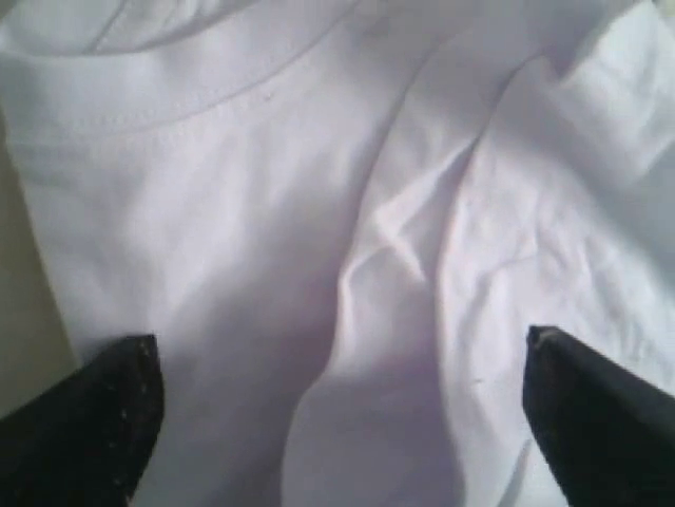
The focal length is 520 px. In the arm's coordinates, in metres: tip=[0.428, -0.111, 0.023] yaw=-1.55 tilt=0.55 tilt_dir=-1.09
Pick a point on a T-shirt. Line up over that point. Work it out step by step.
T-shirt: at (312, 192)
Spot straight below the gripper: (303, 341)
Error right in the picture ≈ 0.004 m
Error up in the picture ≈ 0.039 m
Picture right, in the arm's axes = (cos(yaw), sin(yaw)) = (cos(-1.55), sin(-1.55)) = (0.021, -1.000)
Picture up, in the arm's axes = (-sin(yaw), cos(yaw)) = (1.000, 0.021)
Move = error right × picture right + error up × picture up = 0.004 × (0.021, -1.000) + 0.039 × (1.000, 0.021) = (0.039, -0.003) m
Goal = tip + move = (0.428, -0.111) + (0.039, -0.003) = (0.467, -0.114) m
Distance to move = √(0.039² + (-0.003)²) = 0.039 m
Lined up to begin with (within 0.02 m)? 0.039 ≥ 0.02, so no
